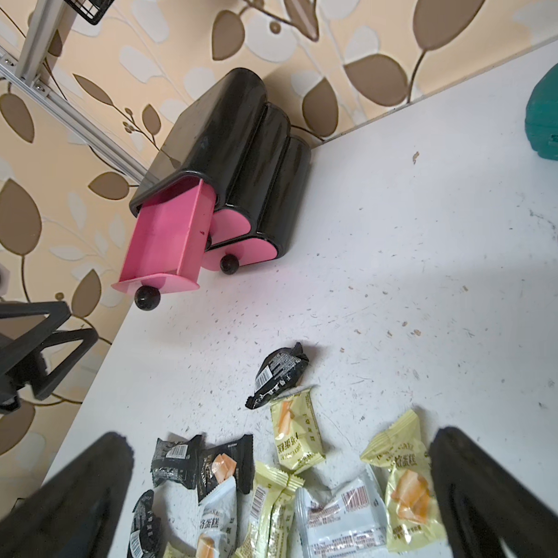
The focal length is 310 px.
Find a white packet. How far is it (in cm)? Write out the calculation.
Location: (215, 516)
Endpoints: (200, 516), (236, 518)
Size in the image = sqrt((236 - 200)**2 + (518 - 516)**2) = 36 px
Actual size ~ 3.6 cm
Depth = focal length * actual size / size in the image = 310 * 3.6 / 36 = 31.0 cm
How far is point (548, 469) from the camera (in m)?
0.194
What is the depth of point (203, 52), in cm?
52.3
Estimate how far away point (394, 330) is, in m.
0.303
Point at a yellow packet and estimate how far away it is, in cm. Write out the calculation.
Location: (296, 431)
Endpoints: (274, 437), (318, 427)
Size in the image = sqrt((318 - 274)**2 + (437 - 427)**2) = 45 px
Actual size ~ 4.4 cm
Depth = focal length * actual size / size in the image = 310 * 4.4 / 45 = 30.3 cm
